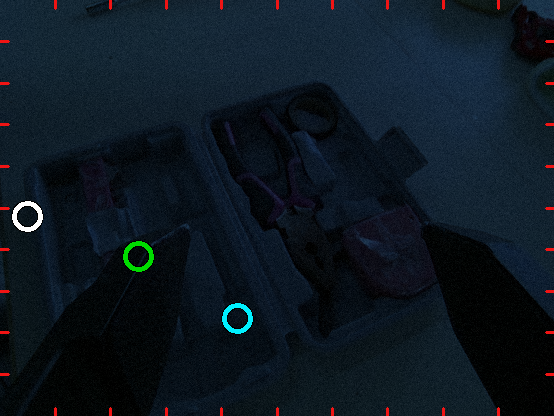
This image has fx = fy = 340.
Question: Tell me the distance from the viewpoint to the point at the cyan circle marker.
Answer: 0.211 m.

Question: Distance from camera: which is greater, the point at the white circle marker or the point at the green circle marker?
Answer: The point at the white circle marker.

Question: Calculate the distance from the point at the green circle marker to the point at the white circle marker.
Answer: 0.224 m.

